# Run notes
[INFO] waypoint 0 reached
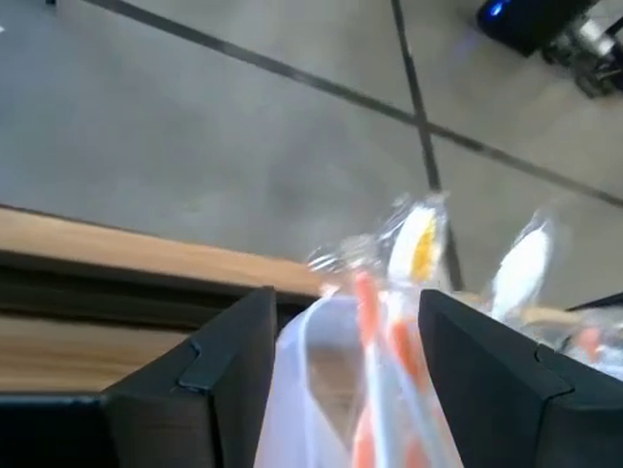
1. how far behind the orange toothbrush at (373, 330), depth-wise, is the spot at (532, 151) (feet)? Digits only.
7.6
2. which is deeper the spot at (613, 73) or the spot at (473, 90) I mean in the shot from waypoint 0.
spot at (613, 73)
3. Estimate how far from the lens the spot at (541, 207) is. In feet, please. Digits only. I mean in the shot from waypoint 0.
7.2
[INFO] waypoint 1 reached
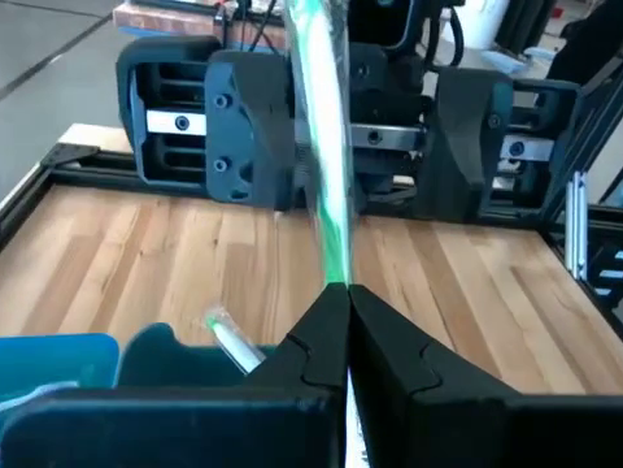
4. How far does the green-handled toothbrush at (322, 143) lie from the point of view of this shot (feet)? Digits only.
0.4
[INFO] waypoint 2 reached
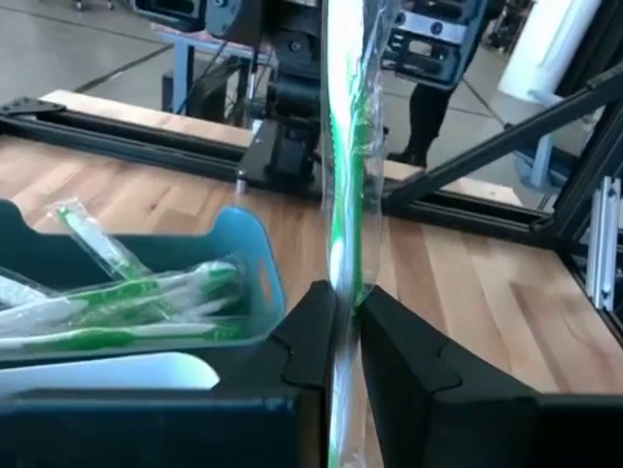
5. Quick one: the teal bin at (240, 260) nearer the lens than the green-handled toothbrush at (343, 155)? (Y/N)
N.
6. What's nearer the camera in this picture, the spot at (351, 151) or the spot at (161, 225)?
spot at (351, 151)
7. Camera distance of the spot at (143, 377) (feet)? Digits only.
0.7
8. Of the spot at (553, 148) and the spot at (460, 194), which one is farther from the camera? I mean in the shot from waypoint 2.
spot at (553, 148)
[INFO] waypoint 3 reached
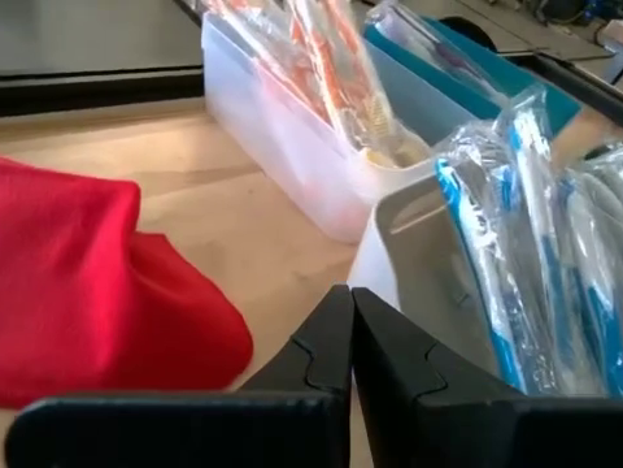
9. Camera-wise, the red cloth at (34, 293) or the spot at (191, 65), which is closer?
red cloth at (34, 293)
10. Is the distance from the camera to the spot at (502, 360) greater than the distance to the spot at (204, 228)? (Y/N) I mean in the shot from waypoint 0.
N.
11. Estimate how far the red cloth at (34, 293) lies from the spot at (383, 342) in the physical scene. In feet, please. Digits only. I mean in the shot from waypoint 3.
0.5
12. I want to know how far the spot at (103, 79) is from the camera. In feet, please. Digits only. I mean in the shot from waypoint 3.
1.0
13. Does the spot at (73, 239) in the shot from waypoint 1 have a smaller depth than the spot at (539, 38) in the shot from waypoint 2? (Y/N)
Y.
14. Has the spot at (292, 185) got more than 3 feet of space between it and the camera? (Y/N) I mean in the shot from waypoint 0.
Y.
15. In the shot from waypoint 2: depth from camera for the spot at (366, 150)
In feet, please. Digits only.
0.3
